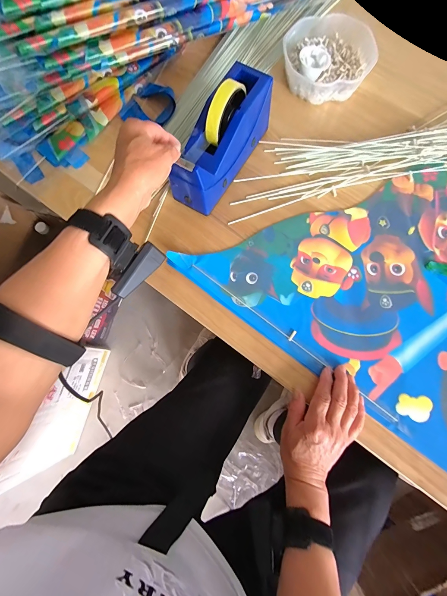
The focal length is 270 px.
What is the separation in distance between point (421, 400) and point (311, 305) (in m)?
0.194

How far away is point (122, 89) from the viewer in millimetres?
492

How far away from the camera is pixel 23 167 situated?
0.474 metres

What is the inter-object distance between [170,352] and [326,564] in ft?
2.264

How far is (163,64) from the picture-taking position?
0.523 m

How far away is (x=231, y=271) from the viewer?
424mm

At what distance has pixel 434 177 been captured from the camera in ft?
1.496

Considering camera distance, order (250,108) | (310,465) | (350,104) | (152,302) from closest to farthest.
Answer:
(310,465) < (250,108) < (350,104) < (152,302)

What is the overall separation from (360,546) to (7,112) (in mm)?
821

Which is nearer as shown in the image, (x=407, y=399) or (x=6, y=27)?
(x=407, y=399)

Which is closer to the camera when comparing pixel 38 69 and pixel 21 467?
pixel 38 69

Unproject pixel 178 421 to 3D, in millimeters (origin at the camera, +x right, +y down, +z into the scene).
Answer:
(-63, 175, 387)

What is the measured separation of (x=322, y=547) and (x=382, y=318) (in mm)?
293

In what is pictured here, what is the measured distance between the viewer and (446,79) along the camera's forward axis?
1.680 ft

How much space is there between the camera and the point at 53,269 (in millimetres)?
231

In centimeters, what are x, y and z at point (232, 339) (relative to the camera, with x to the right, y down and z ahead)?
(1.4, 6.2, 40.5)

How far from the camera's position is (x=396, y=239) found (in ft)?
1.412

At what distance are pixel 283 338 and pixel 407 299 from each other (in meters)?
0.196

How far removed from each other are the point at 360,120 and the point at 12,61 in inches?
23.51

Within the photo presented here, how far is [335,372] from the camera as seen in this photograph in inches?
14.98

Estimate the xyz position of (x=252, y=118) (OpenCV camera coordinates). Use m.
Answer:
(0.043, -0.266, 0.405)

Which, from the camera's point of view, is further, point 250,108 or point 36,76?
point 36,76

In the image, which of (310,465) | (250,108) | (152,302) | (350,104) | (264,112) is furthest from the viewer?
(152,302)
